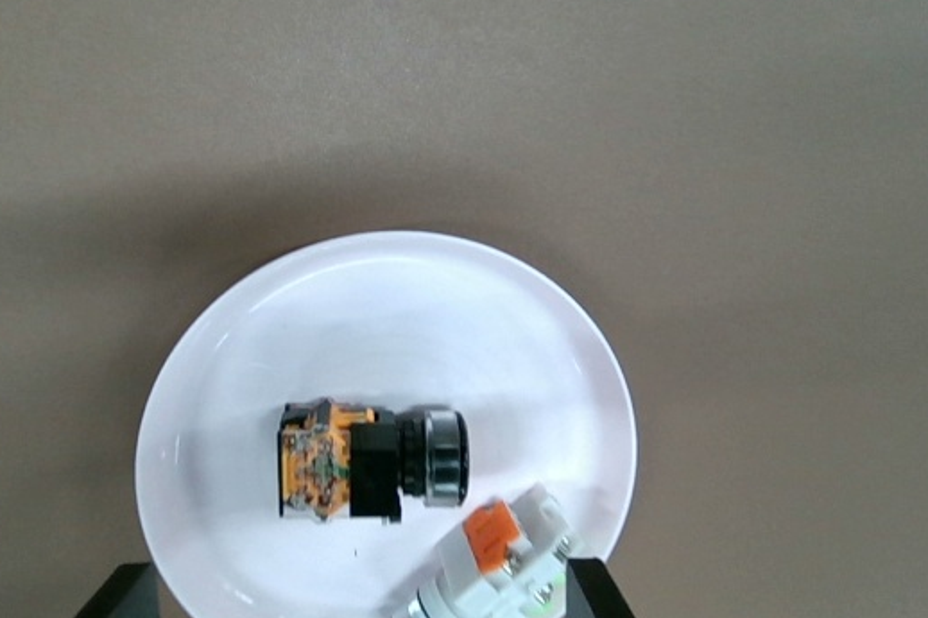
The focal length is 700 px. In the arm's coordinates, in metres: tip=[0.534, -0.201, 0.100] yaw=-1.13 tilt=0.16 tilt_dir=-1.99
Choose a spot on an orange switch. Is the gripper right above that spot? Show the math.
Orange switch: at (368, 463)
Going straight down, the gripper lands at: (348, 431)
Gap right in the image ≈ 0.006 m
Gap up in the image ≈ -0.010 m
Image right, in the arm's axes = (cos(yaw), sin(yaw)) = (cos(-1.13), sin(-1.13)) = (0.427, -0.904)
Image up, in the arm's axes = (-sin(yaw), cos(yaw)) = (0.904, 0.427)
Move = gap right × image right + gap up × image up = 0.006 × (0.427, -0.904) + (-0.010) × (0.904, 0.427) = (-0.006, -0.010) m
Goal = tip + move = (0.534, -0.201) + (-0.006, -0.010) = (0.528, -0.211) m
Length of the move = √((-0.006)² + (-0.010)²) = 0.012 m
Lined up (within 0.02 m)? 0.012 < 0.02, so yes
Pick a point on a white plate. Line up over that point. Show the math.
White plate: at (368, 309)
Going straight down, the gripper lands at: (348, 431)
Gap right in the image ≈ 0.009 m
Gap up in the image ≈ 0.040 m
Image right, in the arm's axes = (cos(yaw), sin(yaw)) = (cos(-1.13), sin(-1.13)) = (0.427, -0.904)
Image up, in the arm's axes = (-sin(yaw), cos(yaw)) = (0.904, 0.427)
Move = gap right × image right + gap up × image up = 0.009 × (0.427, -0.904) + 0.040 × (0.904, 0.427) = (0.040, 0.009) m
Goal = tip + move = (0.534, -0.201) + (0.040, 0.009) = (0.574, -0.192) m
Length of the move = √(0.040² + 0.009²) = 0.041 m
Lined up already (within 0.02 m)? 0.041 ≥ 0.02, so no
